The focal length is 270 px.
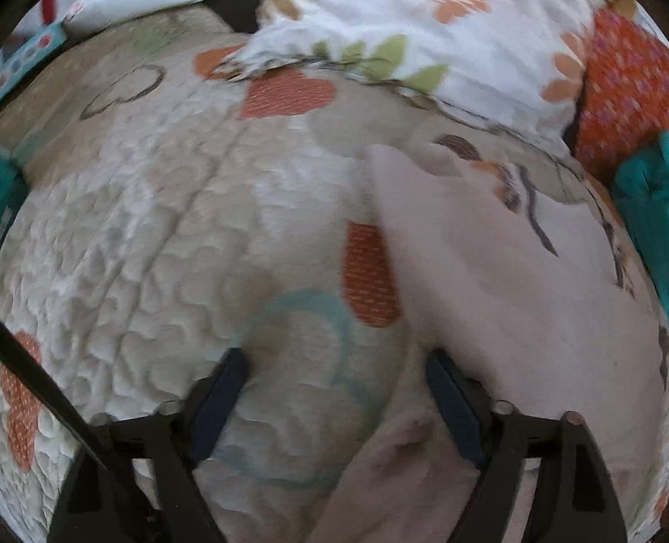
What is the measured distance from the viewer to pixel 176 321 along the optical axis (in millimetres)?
113

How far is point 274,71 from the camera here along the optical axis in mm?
209

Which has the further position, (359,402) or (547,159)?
(547,159)

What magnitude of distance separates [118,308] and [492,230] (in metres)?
0.203

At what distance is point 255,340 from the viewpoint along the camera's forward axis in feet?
0.387

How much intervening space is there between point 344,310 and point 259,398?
58 millimetres

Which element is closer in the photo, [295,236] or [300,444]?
[300,444]

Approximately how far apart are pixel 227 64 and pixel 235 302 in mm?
236

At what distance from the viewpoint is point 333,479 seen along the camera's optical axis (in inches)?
3.71

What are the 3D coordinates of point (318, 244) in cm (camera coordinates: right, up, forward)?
(-0.9, 1.5, 14.5)

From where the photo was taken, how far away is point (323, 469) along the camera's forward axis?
0.095 m

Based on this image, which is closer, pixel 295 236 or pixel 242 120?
pixel 295 236

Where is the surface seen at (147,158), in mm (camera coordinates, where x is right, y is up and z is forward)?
(-132, 81, 147)

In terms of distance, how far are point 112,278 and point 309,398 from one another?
0.121 m

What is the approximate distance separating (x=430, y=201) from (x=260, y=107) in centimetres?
15.3

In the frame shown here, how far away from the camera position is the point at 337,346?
0.123 meters

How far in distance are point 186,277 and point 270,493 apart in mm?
110

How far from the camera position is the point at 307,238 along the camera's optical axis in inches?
5.72

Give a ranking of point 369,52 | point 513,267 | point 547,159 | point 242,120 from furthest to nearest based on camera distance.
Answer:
point 547,159
point 369,52
point 242,120
point 513,267

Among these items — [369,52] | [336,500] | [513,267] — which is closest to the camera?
[336,500]

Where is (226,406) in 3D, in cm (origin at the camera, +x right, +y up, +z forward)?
(-4.0, -4.9, 8.4)

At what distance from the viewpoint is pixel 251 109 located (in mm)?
182

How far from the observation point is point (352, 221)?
0.507 ft
